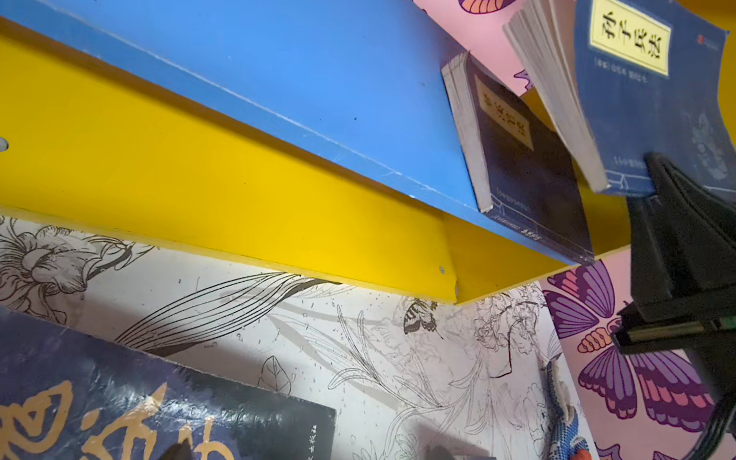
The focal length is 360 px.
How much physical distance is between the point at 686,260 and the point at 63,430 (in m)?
0.340

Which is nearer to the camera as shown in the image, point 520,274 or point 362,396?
point 362,396

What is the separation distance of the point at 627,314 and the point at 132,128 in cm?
35.8

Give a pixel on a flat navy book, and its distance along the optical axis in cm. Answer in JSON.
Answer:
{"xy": [524, 168], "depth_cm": 33.1}

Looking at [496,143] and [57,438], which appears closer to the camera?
[57,438]

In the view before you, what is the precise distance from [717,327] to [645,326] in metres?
0.032

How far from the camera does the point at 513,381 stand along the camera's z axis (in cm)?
50.2

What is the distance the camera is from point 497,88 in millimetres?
347

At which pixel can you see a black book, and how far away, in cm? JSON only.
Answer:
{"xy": [23, 409], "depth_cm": 11.4}

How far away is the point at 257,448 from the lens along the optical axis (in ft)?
0.597

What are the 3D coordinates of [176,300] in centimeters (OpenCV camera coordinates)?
(-13.3, 4.5, 22.8)

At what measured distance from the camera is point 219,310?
0.248 m

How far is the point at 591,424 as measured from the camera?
65.4 cm

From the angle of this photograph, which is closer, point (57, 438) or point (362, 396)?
point (57, 438)

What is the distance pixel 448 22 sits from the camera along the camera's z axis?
0.535 metres

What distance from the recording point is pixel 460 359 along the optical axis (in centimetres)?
43.8

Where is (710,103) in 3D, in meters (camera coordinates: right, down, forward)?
(0.246, -0.084, 0.323)

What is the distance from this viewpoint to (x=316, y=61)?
19.9 centimetres

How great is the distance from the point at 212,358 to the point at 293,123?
0.161 meters
